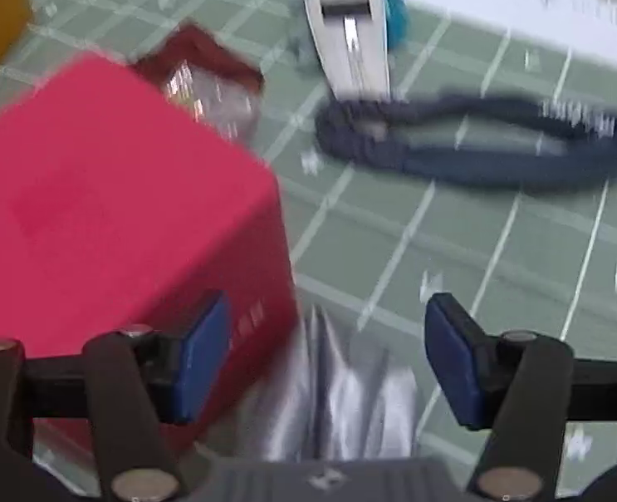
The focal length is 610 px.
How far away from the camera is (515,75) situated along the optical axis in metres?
0.392

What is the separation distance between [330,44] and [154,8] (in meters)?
0.164

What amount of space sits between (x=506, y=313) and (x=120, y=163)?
196 millimetres

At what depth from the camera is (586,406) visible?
8.8cm

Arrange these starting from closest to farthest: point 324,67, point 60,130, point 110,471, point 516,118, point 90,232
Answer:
point 110,471 < point 90,232 < point 60,130 < point 516,118 < point 324,67

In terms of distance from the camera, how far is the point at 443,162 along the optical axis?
13.58 inches

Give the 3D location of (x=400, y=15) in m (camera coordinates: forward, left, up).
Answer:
(0.411, -0.064, 0.164)

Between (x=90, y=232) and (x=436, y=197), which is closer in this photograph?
(x=90, y=232)

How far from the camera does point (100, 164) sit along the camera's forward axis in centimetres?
21.0

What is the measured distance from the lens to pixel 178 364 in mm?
98

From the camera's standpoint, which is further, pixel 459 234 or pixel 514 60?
pixel 514 60

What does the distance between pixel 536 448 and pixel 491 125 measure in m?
0.328

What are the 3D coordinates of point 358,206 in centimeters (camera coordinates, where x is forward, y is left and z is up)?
(34.2, -2.7, 2.4)

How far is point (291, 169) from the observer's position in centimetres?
35.9

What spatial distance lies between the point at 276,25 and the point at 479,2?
6.25 inches

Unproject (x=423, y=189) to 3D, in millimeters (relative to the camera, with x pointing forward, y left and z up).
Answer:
(345, -64, 34)

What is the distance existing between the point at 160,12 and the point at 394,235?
0.272 meters

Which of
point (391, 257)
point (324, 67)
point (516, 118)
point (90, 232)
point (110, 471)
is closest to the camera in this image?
point (110, 471)

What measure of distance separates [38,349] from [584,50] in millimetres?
401

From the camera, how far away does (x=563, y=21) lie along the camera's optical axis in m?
0.423

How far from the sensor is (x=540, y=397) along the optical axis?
77 millimetres

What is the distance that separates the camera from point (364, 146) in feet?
1.161

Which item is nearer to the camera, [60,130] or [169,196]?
[169,196]
